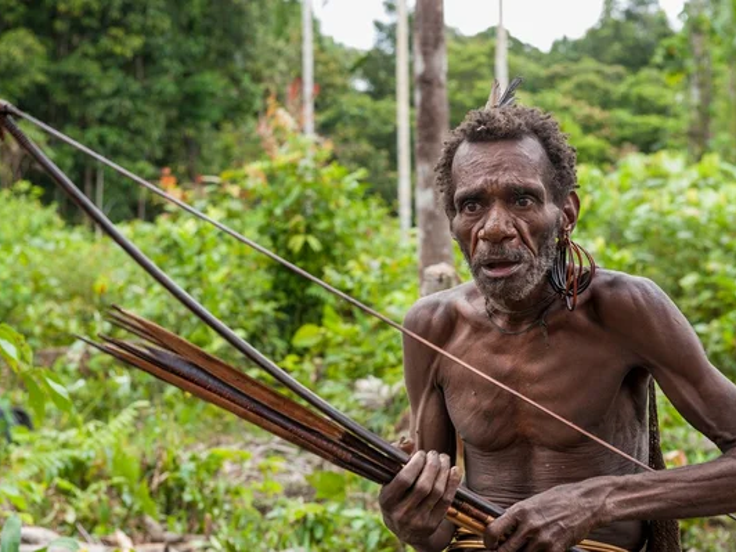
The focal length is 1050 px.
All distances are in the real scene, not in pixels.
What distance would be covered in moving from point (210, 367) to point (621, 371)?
3.30 feet

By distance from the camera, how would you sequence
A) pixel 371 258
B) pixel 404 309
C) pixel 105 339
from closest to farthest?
pixel 105 339 → pixel 404 309 → pixel 371 258

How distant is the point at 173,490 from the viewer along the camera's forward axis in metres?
5.02

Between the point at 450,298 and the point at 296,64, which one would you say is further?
the point at 296,64

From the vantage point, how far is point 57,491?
519 cm

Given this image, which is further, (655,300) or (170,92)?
(170,92)

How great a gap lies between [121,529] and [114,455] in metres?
0.35

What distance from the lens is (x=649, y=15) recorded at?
35869 mm

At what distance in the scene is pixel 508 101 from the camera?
8.33 ft

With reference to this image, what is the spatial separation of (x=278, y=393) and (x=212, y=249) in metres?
5.66

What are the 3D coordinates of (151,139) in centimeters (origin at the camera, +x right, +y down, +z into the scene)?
(-488, -309, 2375)

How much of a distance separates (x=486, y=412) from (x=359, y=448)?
0.62 metres

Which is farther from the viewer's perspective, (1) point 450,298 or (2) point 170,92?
(2) point 170,92

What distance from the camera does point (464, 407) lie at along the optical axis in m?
2.53

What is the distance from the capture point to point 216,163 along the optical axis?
25.4 metres

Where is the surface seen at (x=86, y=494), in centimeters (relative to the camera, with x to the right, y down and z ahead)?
(-130, 101, 487)

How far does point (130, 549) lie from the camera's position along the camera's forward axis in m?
3.64

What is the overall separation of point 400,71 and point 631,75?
1756cm

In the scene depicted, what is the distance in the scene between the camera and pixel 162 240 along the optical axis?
24.8 feet

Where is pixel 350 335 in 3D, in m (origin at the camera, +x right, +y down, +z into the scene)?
(-0.09, 0.31, 5.44)

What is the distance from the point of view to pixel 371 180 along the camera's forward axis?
86.0ft

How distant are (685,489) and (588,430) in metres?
0.30

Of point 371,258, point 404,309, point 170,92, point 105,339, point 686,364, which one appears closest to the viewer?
point 105,339
